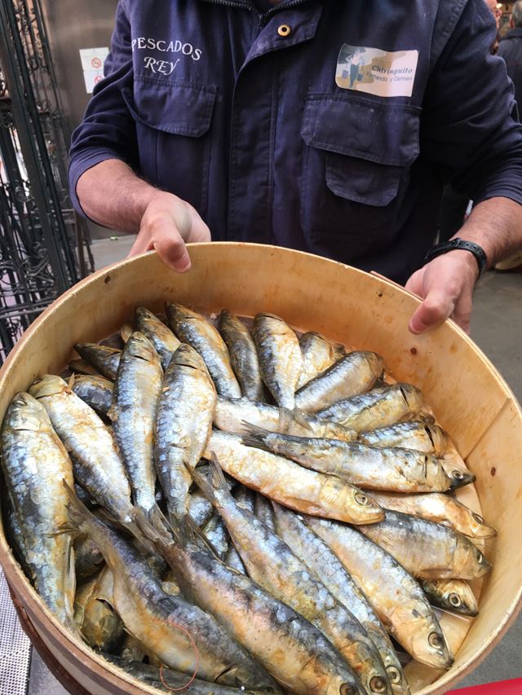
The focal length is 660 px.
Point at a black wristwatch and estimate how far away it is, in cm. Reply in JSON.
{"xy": [459, 246], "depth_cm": 76.2}
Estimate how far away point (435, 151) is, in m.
0.838
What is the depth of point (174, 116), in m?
0.801
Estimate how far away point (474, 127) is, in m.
0.794
